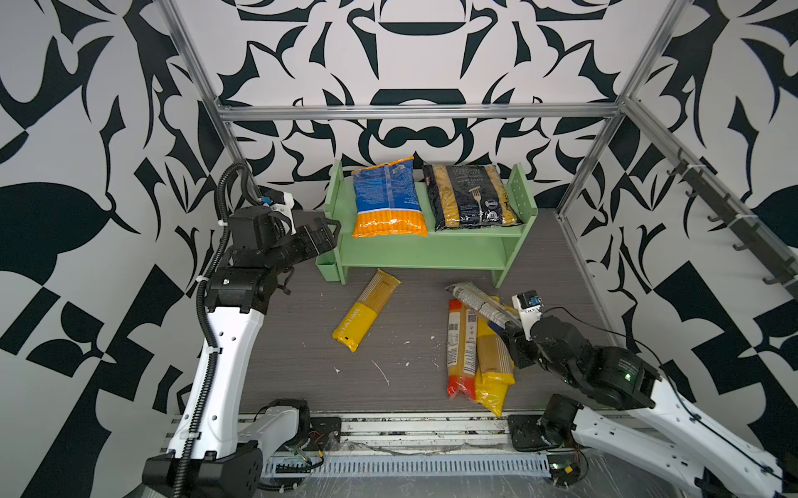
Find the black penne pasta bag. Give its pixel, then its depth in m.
(471, 196), 0.801 m
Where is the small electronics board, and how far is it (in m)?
(564, 469), 0.710 m
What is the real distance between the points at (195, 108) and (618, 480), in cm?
140.8
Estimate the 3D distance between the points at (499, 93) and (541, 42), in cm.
15.5
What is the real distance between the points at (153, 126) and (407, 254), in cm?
69.4
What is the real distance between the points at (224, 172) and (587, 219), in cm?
111.5
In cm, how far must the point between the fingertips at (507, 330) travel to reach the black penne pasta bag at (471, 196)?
33.6
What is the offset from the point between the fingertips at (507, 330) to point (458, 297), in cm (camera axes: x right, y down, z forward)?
-8.9, -5.2, 12.9
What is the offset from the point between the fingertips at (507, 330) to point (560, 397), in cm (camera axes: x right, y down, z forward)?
10.4, 13.7, -3.5
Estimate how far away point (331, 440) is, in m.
0.736
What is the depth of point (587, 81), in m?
0.900
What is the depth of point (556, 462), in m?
0.730
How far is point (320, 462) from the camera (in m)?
0.706
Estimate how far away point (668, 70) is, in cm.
79.5
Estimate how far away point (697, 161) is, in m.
0.708
